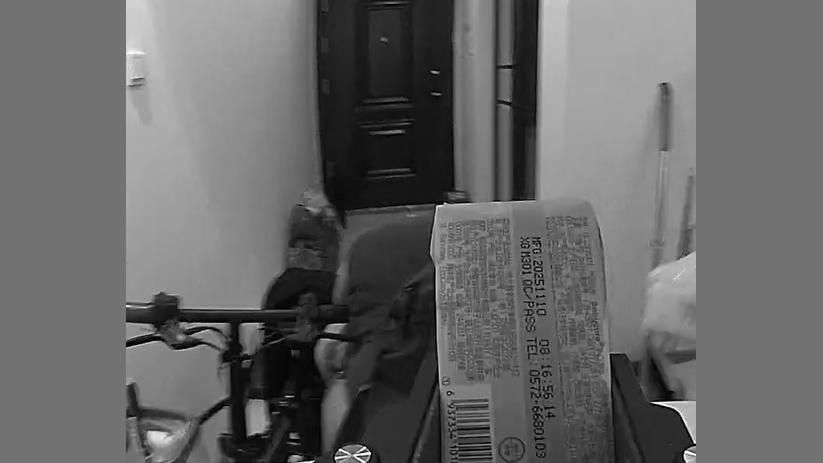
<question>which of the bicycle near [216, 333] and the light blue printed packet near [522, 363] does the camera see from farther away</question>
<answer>bicycle</answer>
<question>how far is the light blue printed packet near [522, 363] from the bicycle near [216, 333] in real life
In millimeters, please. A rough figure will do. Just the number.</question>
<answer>744</answer>
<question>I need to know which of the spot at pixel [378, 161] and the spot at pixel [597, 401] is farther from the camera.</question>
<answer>spot at pixel [378, 161]</answer>
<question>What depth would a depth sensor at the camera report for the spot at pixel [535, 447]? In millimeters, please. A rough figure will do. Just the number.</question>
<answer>94</answer>
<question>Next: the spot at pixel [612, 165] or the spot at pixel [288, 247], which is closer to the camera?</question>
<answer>spot at pixel [612, 165]</answer>
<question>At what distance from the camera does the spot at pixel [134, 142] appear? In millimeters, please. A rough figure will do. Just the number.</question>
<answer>1128</answer>
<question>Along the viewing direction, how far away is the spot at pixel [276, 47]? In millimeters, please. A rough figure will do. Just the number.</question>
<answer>2649</answer>
